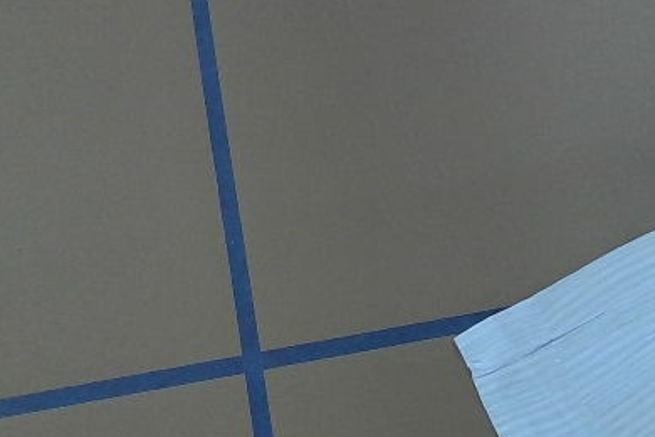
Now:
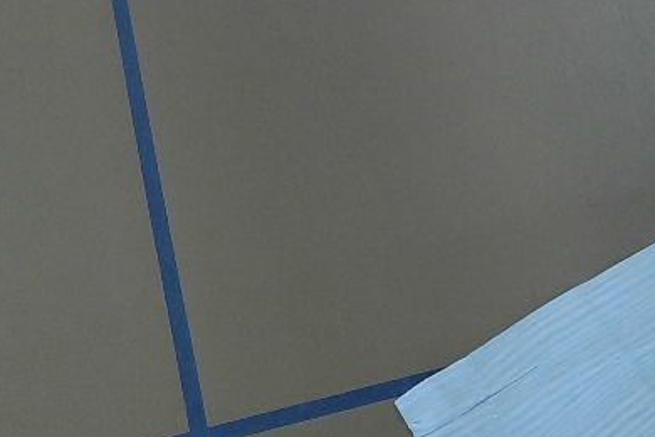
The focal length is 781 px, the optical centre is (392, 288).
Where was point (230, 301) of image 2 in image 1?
[289, 224]
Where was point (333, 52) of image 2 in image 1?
out of view
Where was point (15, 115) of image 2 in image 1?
[73, 16]
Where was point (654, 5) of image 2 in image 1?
out of view
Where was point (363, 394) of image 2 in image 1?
[422, 328]
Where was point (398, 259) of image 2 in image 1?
[466, 192]
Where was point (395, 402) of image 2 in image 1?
[455, 339]
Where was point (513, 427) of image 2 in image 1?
[575, 373]
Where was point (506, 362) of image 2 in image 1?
[572, 305]
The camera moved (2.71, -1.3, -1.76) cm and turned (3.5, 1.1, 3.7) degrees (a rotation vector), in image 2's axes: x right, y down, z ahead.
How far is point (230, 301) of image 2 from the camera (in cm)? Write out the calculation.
Same point in image 1: (289, 224)
Lens distortion: small
With the camera's turn undone = (289, 224) rotated by (-3.5, -1.1, -3.7) degrees = (272, 279)
Disparity in x = 272 - 230 = 42 px
Pixels from centre = 272 - 392 = -120 px
Depth = (focal length * move right - pixels from centre * move ahead) / disparity = (781 * 2.71 - (-120) * (-1.76)) / 42 = (2116.51 - 211.2) / 42 = 1905.31 / 42 = 45.4 cm
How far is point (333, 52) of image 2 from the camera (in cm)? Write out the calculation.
Same point in image 1: out of view, so can't triangulate
Depth by eye ≈ 50.8 cm
